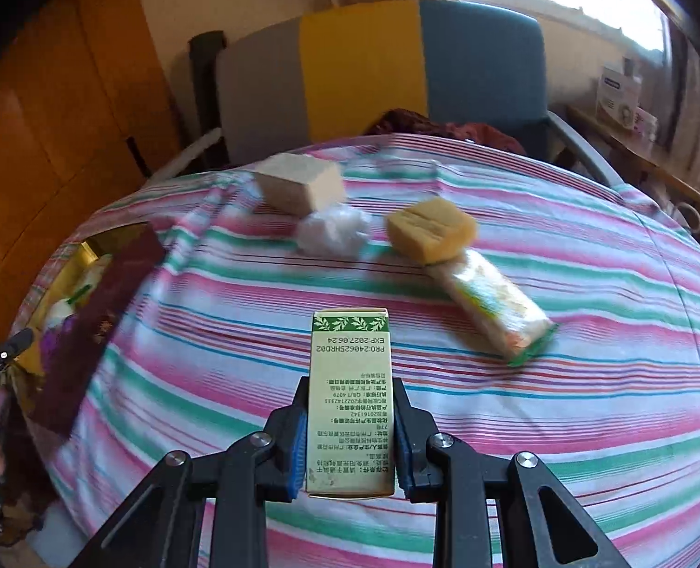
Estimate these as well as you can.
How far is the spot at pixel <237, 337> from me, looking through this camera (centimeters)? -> 21.5 centimeters.
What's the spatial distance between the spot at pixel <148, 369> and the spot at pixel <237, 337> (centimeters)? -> 9.6 centimeters.
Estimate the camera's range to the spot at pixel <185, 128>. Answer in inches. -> 47.7 inches.
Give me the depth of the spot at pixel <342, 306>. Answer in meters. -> 0.225 meters.
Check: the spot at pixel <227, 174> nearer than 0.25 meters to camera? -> No.
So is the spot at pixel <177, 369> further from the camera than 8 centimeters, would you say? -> Yes.
